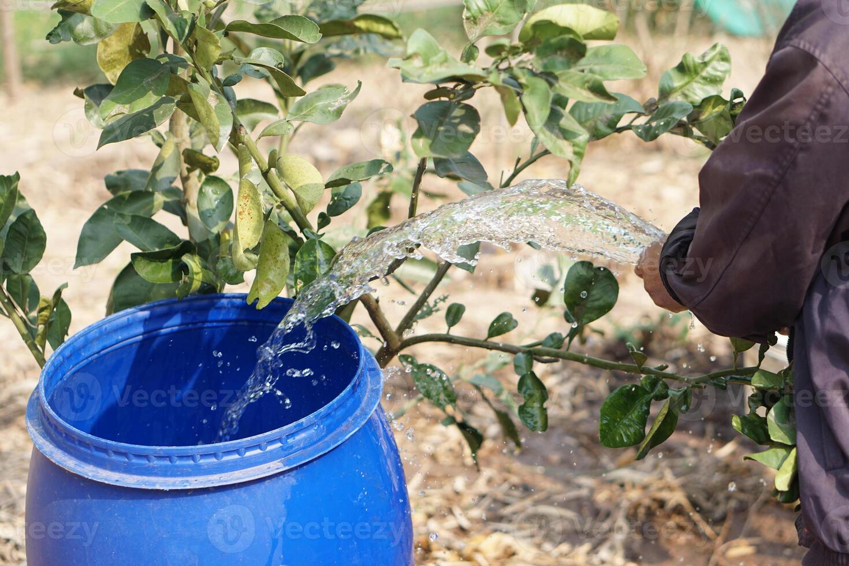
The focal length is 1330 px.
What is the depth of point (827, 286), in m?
1.45
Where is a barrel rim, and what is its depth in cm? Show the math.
Position in the image: (200, 457)
Edge pixels: (32, 436), (373, 410)
Apparent size = √((373 - 32)² + (436 - 410)²) = 342 px
True size ≈ 37.3 cm
Distance = focal length × true size / apparent size = 1330 × 37.3 / 342 = 145.1 cm
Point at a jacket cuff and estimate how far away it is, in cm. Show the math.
Position in the image: (677, 251)
Edge pixels: (666, 290), (695, 207)
Apparent size = √((695 - 666)² + (290 - 207)²) = 88 px
True size ≈ 10.5 cm
Distance = focal length × true size / apparent size = 1330 × 10.5 / 88 = 158.7 cm
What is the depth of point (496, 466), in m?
2.37
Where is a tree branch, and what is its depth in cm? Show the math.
Position in the image: (572, 357)
Edge pixels: (403, 339), (752, 372)
Apparent size = √((752 - 403)² + (372 - 339)²) = 351 px
True size ≈ 47.4 cm
Distance = focal length × true size / apparent size = 1330 × 47.4 / 351 = 179.6 cm
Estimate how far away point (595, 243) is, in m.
1.78
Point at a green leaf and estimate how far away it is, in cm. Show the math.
Position in the image: (431, 62)
Edge pixels: (390, 59), (486, 76)
Apparent size = √((486 - 390)² + (76 - 59)²) = 97 px
True size ≈ 10.7 cm
Distance = focal length × true size / apparent size = 1330 × 10.7 / 97 = 146.7 cm
